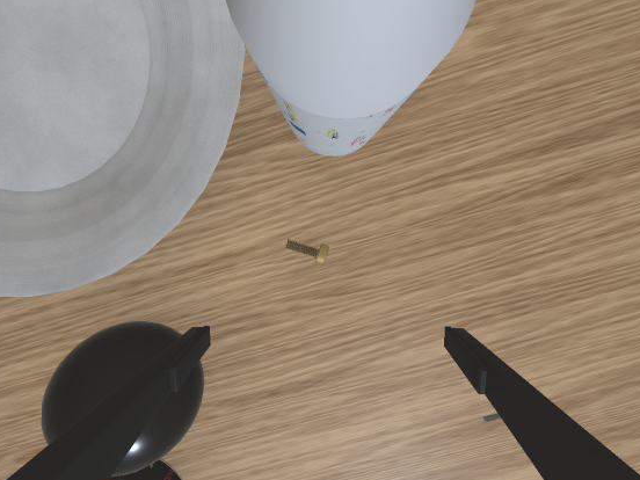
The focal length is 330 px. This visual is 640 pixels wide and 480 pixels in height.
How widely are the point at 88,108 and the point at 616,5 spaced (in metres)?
0.269

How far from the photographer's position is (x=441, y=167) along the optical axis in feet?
0.571

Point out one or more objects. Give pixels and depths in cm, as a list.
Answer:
- bolt (310, 249): 17.4 cm
- bottle (347, 36): 5.0 cm
- ball (110, 370): 13.4 cm
- plate (80, 114): 16.9 cm

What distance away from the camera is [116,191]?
0.169m

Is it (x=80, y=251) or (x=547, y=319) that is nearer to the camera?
(x=80, y=251)

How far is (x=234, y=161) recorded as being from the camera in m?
0.175

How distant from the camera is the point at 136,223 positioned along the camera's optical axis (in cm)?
16.3

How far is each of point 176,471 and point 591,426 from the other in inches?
9.92

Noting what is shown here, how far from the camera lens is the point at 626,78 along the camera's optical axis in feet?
0.545

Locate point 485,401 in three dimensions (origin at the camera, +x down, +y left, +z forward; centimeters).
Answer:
(9.5, -9.7, 19.4)

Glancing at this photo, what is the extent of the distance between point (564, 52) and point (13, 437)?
0.380 metres

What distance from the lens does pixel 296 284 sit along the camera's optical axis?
0.607 feet

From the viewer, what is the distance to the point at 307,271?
18.4 centimetres

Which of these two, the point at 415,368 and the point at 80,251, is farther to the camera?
the point at 415,368

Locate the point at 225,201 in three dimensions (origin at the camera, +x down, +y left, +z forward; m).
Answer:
(-0.021, 0.051, 0.178)

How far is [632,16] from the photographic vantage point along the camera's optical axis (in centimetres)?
16.2

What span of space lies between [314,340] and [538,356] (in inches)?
5.08
